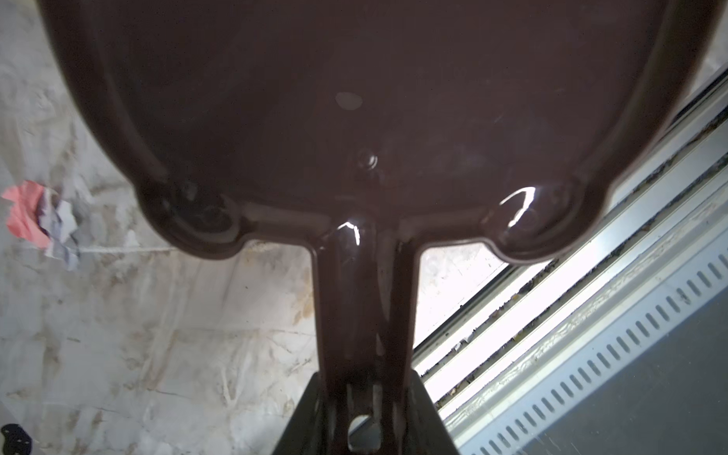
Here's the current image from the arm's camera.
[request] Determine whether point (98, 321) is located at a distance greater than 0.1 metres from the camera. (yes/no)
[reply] yes
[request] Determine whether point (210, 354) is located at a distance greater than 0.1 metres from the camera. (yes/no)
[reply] yes
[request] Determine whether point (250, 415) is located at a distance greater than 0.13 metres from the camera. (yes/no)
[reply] yes
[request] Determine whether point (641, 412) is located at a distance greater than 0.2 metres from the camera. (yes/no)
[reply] yes
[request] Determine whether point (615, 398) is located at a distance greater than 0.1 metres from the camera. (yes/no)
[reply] yes
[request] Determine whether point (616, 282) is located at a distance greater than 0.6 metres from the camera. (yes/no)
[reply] no
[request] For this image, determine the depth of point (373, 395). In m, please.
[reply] 0.075 metres
